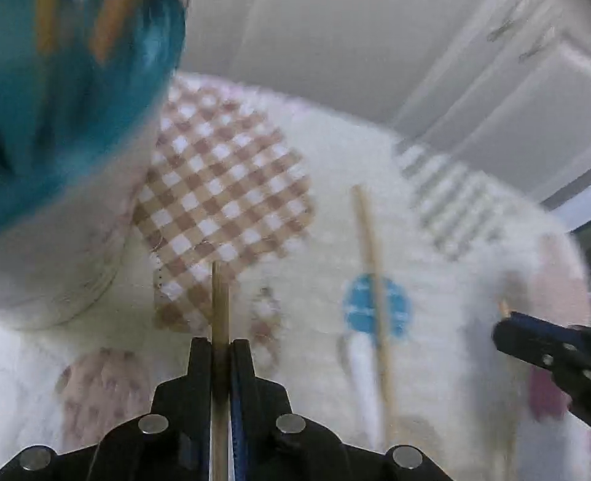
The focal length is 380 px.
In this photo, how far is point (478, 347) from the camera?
0.736 ft

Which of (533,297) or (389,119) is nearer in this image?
(533,297)

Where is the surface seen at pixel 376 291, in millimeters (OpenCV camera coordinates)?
(45, 27, 206)

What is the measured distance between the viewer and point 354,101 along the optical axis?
606mm

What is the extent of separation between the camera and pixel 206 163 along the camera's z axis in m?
0.20

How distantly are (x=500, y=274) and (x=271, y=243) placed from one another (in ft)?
0.61

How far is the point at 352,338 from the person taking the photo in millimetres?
190

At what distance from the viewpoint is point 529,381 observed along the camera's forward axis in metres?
0.24

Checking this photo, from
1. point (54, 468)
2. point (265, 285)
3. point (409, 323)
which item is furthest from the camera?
point (409, 323)

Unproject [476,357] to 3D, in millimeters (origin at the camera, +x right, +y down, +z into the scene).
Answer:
(122, 72, 221)

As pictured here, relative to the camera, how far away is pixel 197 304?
166 mm

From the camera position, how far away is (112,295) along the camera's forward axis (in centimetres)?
15.2

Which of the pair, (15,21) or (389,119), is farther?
(389,119)

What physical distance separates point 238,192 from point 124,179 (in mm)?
124

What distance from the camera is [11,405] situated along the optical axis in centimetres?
11.4

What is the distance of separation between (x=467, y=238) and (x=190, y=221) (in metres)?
0.19

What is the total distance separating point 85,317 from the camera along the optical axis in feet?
0.47

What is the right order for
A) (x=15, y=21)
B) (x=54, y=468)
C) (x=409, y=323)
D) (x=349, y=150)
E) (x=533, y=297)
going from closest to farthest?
(x=54, y=468), (x=15, y=21), (x=409, y=323), (x=349, y=150), (x=533, y=297)

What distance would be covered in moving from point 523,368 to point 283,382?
0.646 feet

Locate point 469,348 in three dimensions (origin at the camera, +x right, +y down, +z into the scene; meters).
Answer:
(0.115, 0.066, 0.220)

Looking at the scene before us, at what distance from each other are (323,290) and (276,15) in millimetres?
423

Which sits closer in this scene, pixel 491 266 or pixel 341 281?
pixel 341 281

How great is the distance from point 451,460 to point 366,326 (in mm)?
102
